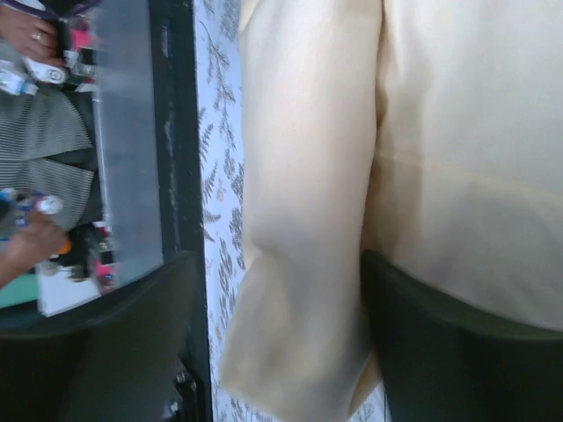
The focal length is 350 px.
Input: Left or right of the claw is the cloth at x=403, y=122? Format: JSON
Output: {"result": "right"}
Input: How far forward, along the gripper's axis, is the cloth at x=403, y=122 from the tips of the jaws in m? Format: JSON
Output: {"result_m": 0.028}
